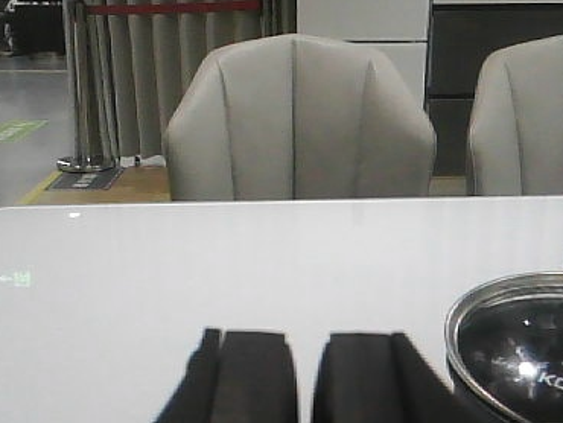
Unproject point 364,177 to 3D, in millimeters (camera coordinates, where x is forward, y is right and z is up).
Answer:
(1377, 154, 64)

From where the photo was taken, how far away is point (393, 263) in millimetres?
735

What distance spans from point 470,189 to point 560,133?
23.0 centimetres

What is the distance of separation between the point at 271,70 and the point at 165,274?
0.769 metres

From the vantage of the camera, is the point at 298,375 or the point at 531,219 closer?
the point at 298,375

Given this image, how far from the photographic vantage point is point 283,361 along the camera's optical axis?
10.5 centimetres

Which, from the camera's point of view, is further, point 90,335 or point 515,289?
point 90,335

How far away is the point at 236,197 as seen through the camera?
4.573 ft

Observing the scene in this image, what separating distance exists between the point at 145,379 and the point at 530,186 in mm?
1029

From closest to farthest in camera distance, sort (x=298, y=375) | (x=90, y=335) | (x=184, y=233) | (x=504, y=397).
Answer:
(x=504, y=397), (x=298, y=375), (x=90, y=335), (x=184, y=233)

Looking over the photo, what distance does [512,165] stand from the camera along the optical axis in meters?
1.338

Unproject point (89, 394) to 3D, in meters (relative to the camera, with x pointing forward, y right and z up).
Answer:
(0.516, -0.131, -0.125)

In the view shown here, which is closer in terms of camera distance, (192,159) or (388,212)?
(388,212)

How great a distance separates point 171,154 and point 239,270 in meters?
0.611

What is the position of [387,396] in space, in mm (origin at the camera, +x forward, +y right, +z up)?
(99, 14, -25)

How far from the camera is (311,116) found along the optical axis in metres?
1.411

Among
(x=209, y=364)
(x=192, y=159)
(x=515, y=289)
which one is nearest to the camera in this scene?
(x=209, y=364)

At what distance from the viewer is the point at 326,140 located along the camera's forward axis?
4.605ft

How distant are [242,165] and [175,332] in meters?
0.810

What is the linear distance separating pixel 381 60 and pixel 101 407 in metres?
1.035

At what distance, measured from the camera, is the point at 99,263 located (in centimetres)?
74.0

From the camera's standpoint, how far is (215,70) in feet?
4.497

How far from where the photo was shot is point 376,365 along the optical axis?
0.105 m
